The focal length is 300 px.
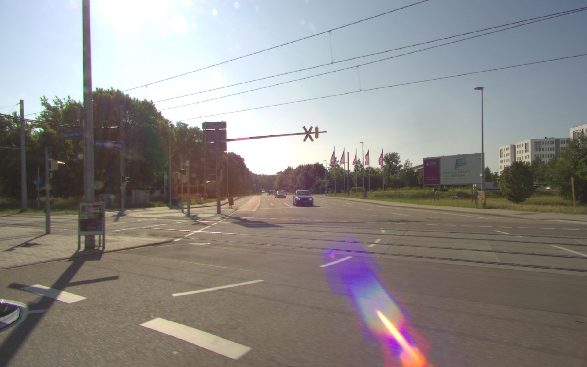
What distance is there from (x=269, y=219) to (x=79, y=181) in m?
62.5

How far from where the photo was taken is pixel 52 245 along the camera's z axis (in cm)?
892

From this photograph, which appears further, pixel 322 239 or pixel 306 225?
pixel 306 225

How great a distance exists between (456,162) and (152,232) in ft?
138

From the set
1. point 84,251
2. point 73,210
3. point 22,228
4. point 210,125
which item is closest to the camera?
point 84,251

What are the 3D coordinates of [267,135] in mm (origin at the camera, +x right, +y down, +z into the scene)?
(-1960, -3810, 22416)

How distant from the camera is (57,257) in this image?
7.18 m

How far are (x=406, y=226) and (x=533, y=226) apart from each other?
17.0ft

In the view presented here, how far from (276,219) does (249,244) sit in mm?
7721

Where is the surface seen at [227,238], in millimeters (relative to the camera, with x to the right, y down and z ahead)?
(-2362, 1693, 10632)

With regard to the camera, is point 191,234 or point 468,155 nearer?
point 191,234

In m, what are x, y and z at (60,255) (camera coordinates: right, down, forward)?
(-5.77, 1.58, 7.42)

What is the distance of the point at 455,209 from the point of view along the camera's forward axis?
22.7 m

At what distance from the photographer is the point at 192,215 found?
20.7 meters

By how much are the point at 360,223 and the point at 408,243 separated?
5.42 m

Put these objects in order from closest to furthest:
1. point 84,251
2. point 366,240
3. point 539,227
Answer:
point 84,251, point 366,240, point 539,227

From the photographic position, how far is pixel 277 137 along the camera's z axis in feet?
73.7

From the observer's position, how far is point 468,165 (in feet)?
136

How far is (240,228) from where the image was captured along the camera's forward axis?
13389 mm

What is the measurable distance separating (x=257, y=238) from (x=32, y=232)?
9.93 metres

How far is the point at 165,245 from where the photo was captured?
368 inches

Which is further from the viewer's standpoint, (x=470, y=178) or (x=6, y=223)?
(x=470, y=178)

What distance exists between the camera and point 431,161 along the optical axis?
45.0 metres
